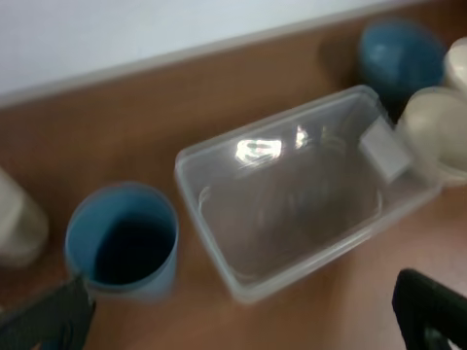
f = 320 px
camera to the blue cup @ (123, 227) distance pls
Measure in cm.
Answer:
34.3
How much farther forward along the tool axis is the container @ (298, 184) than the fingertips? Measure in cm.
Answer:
37.1
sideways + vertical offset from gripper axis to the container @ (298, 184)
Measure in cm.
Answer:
8.2 right / 15.9 down
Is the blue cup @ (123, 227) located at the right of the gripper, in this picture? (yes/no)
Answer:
no
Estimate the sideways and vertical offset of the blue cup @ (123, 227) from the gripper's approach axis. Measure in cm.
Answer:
13.3 left / 12.9 down
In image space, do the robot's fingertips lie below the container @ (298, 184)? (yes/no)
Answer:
yes
